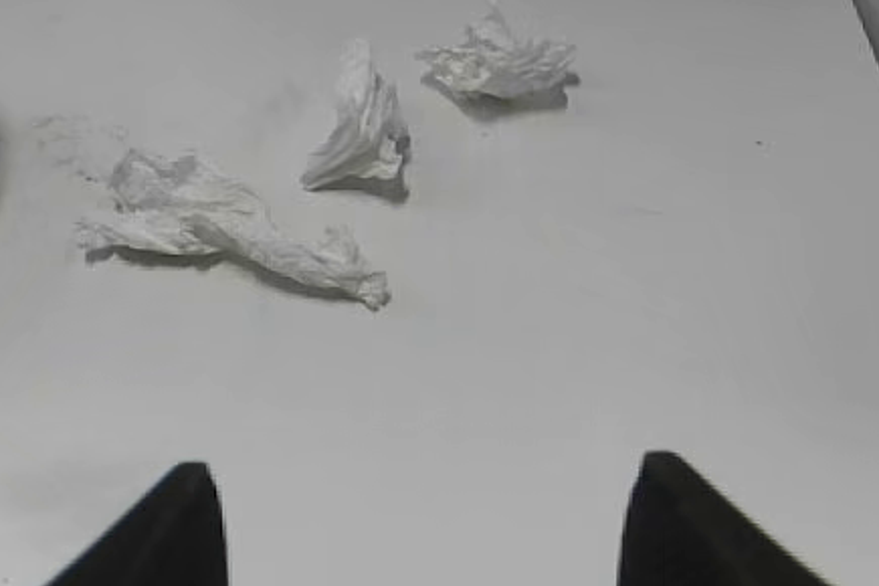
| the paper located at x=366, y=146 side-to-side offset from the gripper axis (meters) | left: 0.02 |
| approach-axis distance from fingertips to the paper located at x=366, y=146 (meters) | 0.34 |
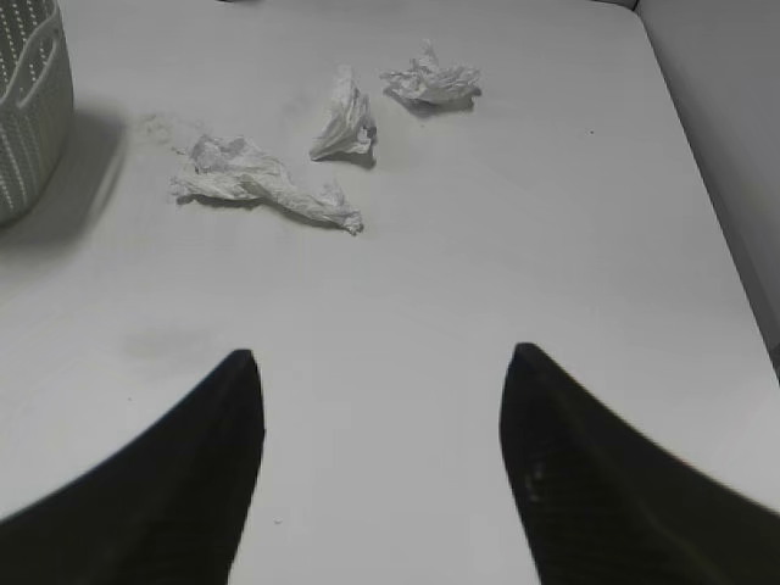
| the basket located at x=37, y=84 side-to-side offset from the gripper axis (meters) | left: 0.20 |
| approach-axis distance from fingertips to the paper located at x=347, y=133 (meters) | 0.34 |
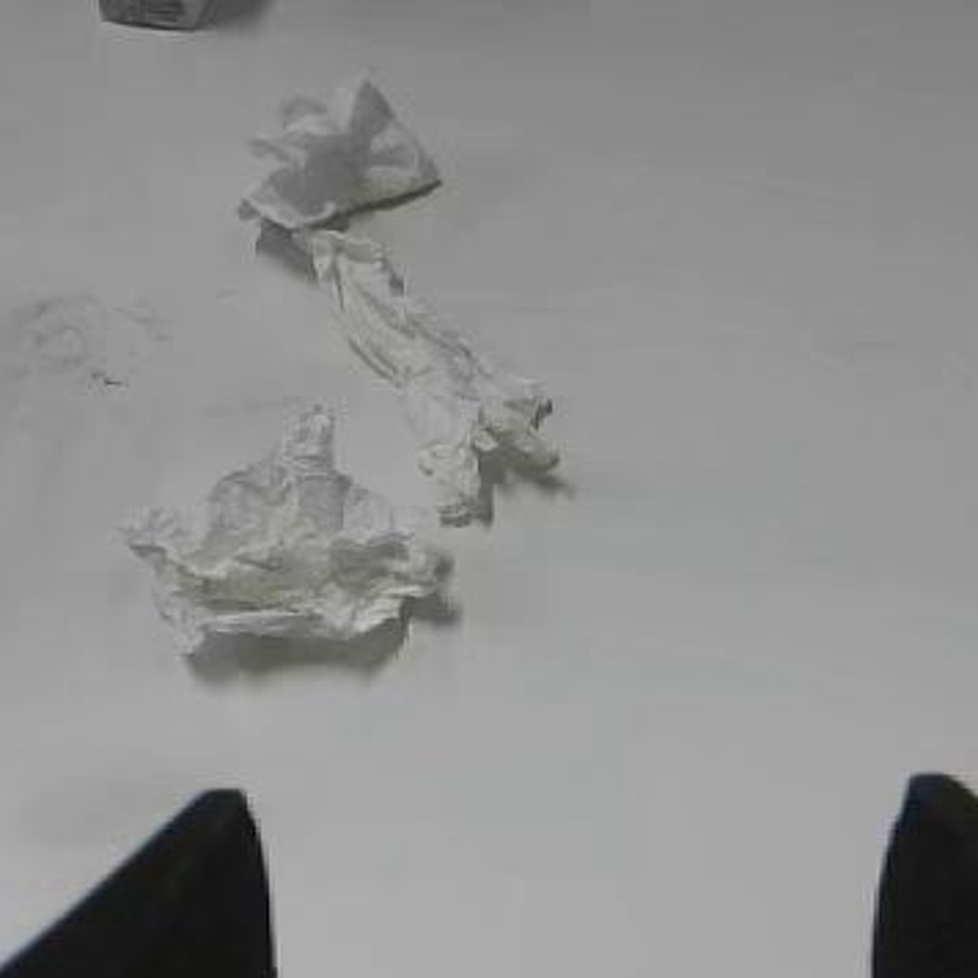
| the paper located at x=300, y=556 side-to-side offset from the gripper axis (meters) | left: 0.08 |
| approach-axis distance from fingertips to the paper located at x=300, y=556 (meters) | 0.26 |
